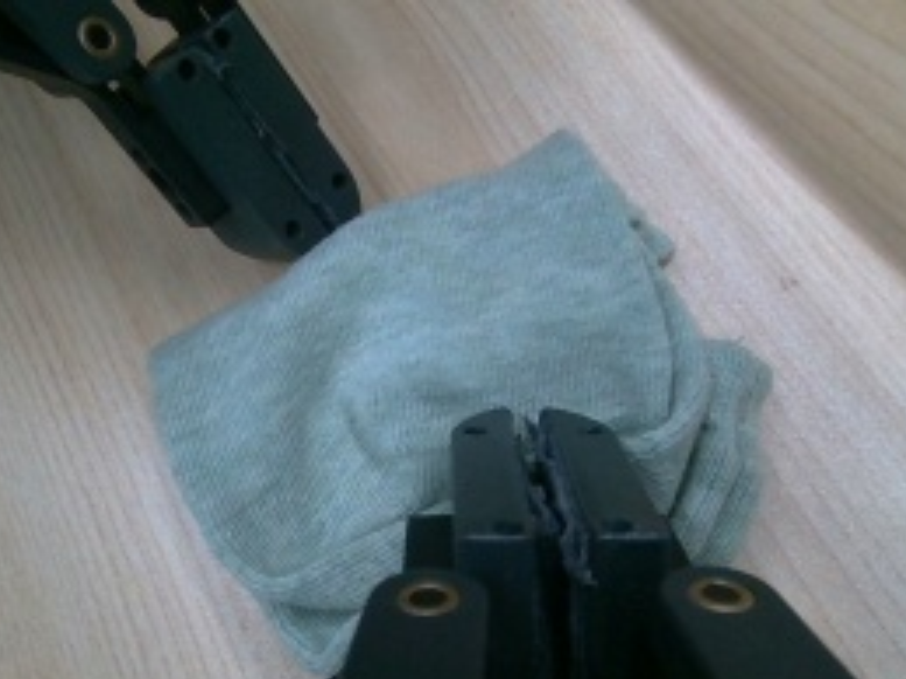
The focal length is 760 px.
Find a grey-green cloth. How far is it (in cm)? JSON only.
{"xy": [484, 299], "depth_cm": 10.7}
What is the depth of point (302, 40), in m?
0.16
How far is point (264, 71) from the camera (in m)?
0.12
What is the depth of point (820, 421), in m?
0.12
